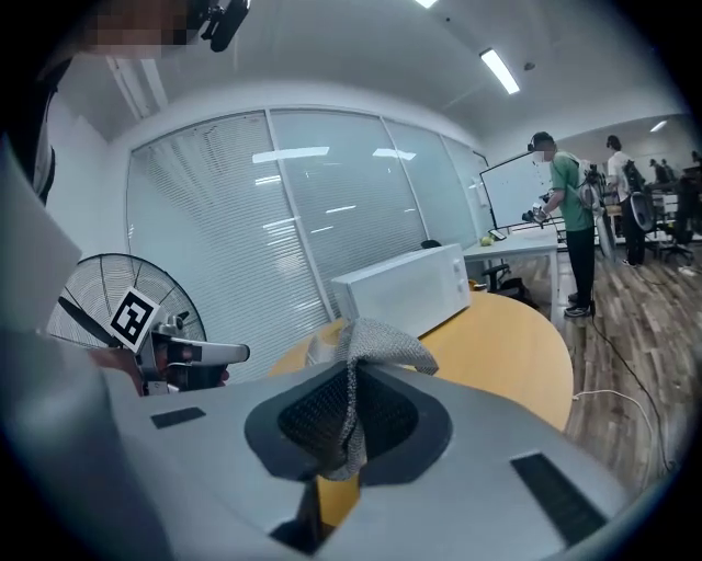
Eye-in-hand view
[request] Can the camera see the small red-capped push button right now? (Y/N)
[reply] N
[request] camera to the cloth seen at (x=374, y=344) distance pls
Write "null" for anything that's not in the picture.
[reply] ~0.099 meters
